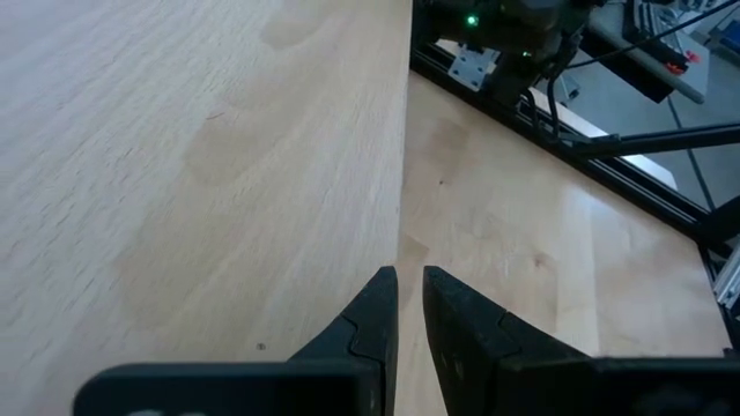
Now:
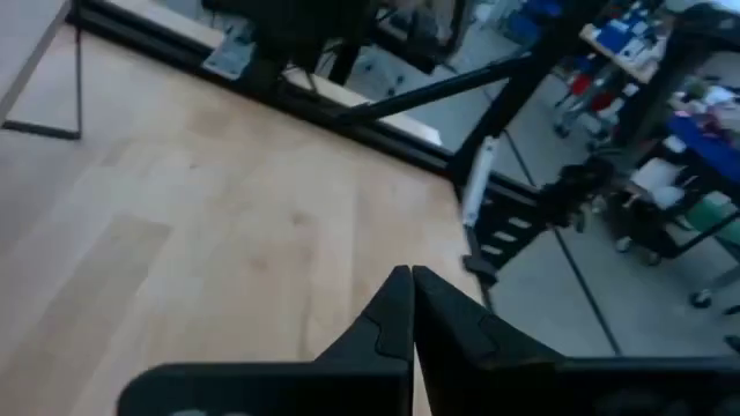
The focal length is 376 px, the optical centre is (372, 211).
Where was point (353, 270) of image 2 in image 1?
[598, 335]
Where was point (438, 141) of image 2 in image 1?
[673, 185]
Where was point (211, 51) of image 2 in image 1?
[454, 58]
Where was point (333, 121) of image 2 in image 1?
[566, 150]
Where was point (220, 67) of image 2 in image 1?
[462, 76]
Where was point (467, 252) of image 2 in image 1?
[728, 344]
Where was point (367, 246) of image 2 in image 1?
[610, 307]
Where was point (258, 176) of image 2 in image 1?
[498, 202]
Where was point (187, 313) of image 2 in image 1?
hidden
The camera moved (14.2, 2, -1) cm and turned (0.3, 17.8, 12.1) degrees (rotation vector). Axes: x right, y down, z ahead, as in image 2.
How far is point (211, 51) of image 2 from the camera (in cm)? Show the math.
Same point in image 1: (454, 58)
Lens distortion: small
With the camera's turn undone = (454, 58) rotated by (-0.3, -17.8, -12.1) degrees = (303, 60)
Parallax in x = 303 - 211 = 92 px
Pixels from centre = 303 - 372 = -69 px
Depth = (focal length * move right - pixels from centre * move ahead) / parallax = (376 * 14.2 - (-69) * (-1)) / 92 = (5339.2 - 69) / 92 = 5270.2 / 92 = 57.3 cm
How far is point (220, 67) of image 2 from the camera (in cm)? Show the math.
Same point in image 1: (462, 76)
Lens distortion: small
With the camera's turn undone = (462, 76) rotated by (-0.3, -17.8, -12.1) degrees = (315, 77)
Parallax in x = 315 - 220 = 95 px
Pixels from centre = 315 - 372 = -57 px
Depth = (focal length * move right - pixels from centre * move ahead) / parallax = (376 * 14.2 - (-57) * (-1)) / 95 = (5339.2 - 57) / 95 = 5282.2 / 95 = 55.6 cm
